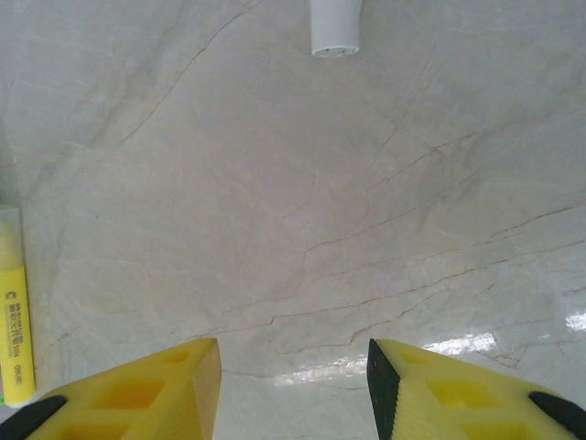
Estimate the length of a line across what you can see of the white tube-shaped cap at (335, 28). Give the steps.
Physical size: about 1.5 cm
Endpoints: (311, 28), (359, 28)
Size in the image = 359 - 311 = 48 px
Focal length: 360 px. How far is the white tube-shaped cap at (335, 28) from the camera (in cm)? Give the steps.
Distance = focal length * physical size / size in the image = 360 * 1.5 / 48 = 11.2 cm
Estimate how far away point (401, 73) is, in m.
0.116
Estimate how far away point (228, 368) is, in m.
0.172
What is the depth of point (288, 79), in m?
0.129
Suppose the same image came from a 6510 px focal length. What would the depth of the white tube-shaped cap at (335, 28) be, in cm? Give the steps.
Distance = focal length * physical size / size in the image = 6510 * 1.5 / 48 = 203.4 cm
